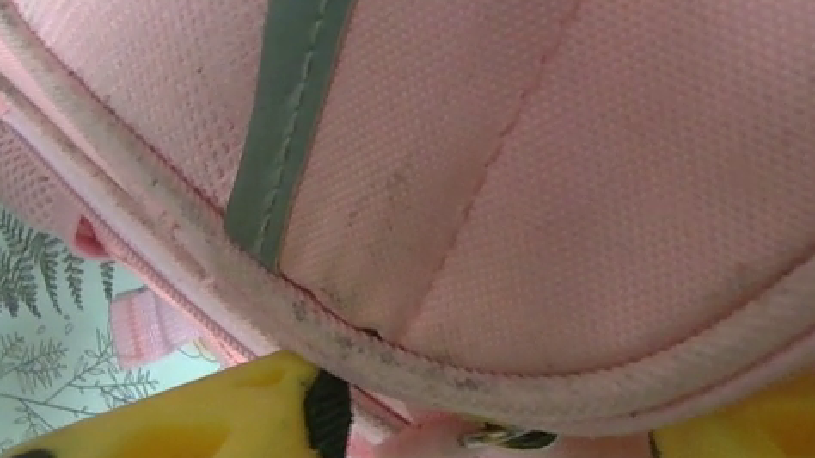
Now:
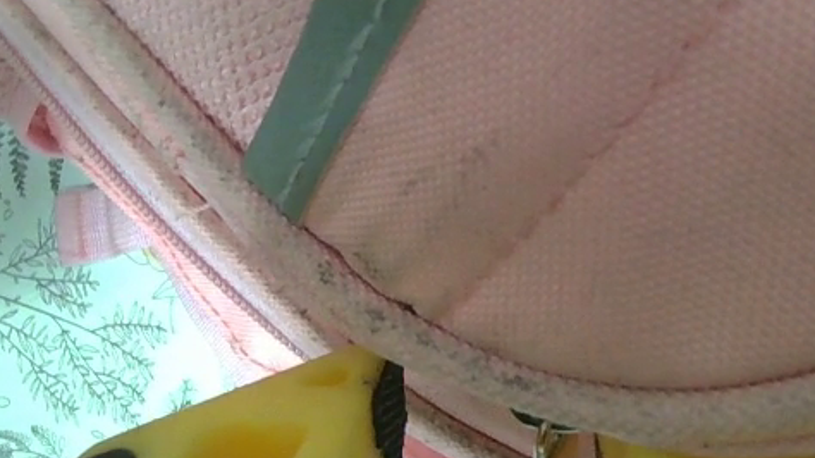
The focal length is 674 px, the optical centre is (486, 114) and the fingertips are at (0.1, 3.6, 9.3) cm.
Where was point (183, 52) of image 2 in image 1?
[169, 136]
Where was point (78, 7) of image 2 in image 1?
[82, 112]
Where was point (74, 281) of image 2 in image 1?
[135, 383]
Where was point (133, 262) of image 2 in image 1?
[187, 356]
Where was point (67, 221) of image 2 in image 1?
[123, 326]
